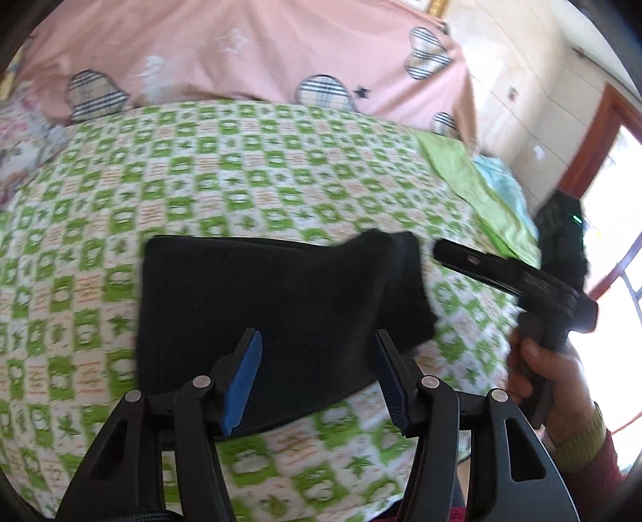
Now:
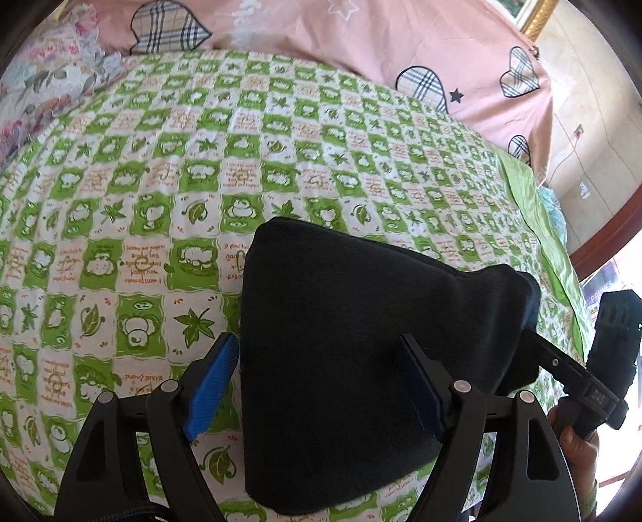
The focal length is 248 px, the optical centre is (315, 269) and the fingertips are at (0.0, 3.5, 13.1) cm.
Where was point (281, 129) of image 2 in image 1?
[183, 168]
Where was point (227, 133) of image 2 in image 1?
[142, 182]
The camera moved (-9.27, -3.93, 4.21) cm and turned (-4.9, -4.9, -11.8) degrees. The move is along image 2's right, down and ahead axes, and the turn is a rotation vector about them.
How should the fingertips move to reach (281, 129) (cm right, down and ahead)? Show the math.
Same point in image 1: (183, 168)
Lens distortion: too large to triangulate
Depth by eye ≈ 27.8 cm
Right of the camera ≈ -4.4 cm
Down from the camera ≈ -18.0 cm
From the fingertips = (right, down, depth) - fingertips = (-4.4, -18.0, 27.8) - (0.0, 3.5, 13.1) = (-4.4, -21.5, 14.7) cm
Between the fingers? no
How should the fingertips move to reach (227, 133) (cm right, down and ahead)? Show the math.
Same point in image 1: (142, 182)
Lens distortion: too large to triangulate
Depth by eye ≈ 24.4 cm
Right of the camera ≈ -10.3 cm
Down from the camera ≈ -15.9 cm
From the fingertips = (right, down, depth) - fingertips = (-10.3, -15.9, 24.4) - (0.0, 3.5, 13.1) = (-10.3, -19.4, 11.3) cm
Between the fingers? no
